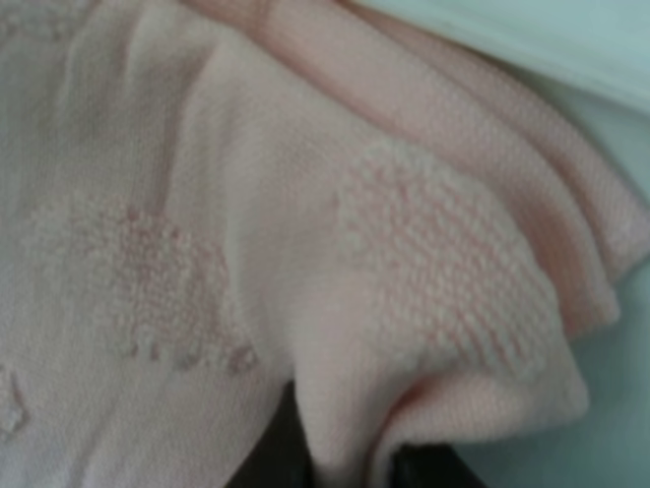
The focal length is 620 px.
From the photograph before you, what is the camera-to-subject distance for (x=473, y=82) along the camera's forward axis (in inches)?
3.85

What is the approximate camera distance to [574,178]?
98 millimetres

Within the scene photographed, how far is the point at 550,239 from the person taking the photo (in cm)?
9.7

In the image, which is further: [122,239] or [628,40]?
[122,239]

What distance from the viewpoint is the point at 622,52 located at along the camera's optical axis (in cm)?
9.3

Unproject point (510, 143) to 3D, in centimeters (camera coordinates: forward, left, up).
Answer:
(9.4, -2.8, 1.6)

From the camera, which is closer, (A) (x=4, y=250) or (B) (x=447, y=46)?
(B) (x=447, y=46)

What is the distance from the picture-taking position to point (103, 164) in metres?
0.12

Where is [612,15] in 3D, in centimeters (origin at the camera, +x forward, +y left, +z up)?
(9.2, -4.2, 3.4)

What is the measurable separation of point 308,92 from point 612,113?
4.7 centimetres

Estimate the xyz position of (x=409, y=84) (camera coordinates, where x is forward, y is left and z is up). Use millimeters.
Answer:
(97, -13, 25)

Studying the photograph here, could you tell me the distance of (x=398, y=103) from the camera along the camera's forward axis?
0.319 feet

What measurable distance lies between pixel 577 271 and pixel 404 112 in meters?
0.04

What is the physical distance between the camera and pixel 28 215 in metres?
0.12

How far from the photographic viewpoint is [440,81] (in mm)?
96

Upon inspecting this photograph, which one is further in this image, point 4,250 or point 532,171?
point 4,250

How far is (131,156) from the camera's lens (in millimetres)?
114

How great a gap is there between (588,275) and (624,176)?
0.054ft

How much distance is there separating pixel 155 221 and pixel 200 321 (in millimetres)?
21

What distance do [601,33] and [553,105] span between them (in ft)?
0.04
